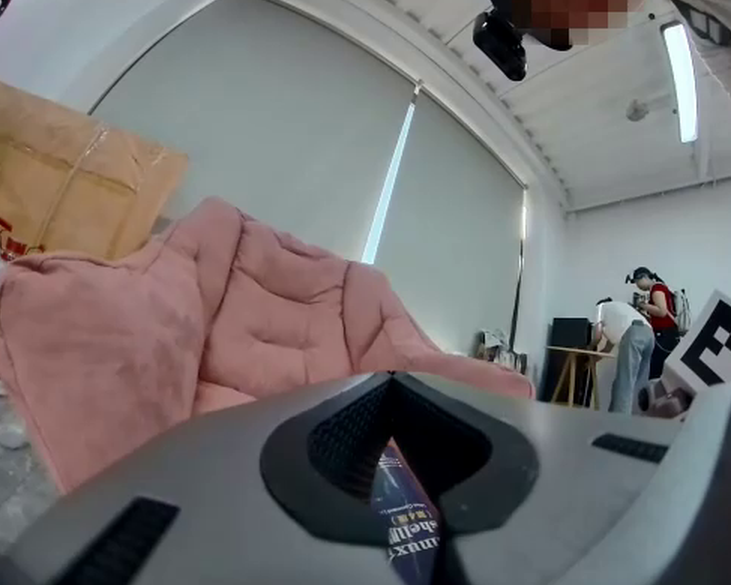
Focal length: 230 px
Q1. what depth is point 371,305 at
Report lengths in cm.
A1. 67.6

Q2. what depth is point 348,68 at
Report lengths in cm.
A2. 109.0

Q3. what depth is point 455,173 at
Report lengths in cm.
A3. 152.4

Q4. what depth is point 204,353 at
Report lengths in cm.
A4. 38.0

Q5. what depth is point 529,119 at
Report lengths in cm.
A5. 151.9

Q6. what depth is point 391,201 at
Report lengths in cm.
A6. 125.3

